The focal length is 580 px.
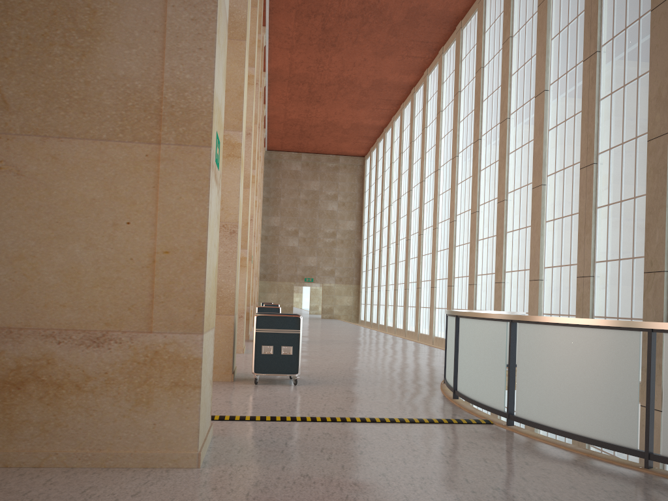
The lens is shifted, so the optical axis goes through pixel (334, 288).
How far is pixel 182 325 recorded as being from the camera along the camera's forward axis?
6.31 meters

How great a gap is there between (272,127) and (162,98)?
1872 inches

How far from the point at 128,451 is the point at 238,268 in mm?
7786

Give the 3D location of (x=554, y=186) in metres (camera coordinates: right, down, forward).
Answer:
(7.83, -3.60, 20.48)

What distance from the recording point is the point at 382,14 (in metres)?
31.0

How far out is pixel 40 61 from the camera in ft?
20.4

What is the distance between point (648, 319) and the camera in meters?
15.0

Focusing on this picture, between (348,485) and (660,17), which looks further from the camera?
(660,17)

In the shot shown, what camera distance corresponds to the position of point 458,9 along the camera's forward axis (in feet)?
98.8

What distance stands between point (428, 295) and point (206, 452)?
29.9 m

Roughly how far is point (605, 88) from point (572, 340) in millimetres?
12961

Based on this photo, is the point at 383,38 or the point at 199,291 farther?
the point at 383,38

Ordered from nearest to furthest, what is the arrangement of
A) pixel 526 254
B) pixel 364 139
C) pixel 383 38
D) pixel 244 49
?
1. pixel 244 49
2. pixel 526 254
3. pixel 383 38
4. pixel 364 139

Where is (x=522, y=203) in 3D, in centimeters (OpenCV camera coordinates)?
(755, -338, 2308)

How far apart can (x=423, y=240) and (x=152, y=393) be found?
32.5m

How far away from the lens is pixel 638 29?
16.2 meters

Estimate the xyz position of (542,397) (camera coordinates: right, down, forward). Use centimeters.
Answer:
(302, 158, 836)

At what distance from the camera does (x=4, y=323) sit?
6.12 meters

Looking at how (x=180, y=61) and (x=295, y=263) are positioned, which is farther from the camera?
(x=295, y=263)

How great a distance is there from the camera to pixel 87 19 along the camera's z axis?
628cm

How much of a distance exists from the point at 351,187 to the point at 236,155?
49.1 meters

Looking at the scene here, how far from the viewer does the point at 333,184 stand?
61047 mm

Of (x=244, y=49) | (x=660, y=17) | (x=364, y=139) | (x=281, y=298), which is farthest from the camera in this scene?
(x=281, y=298)
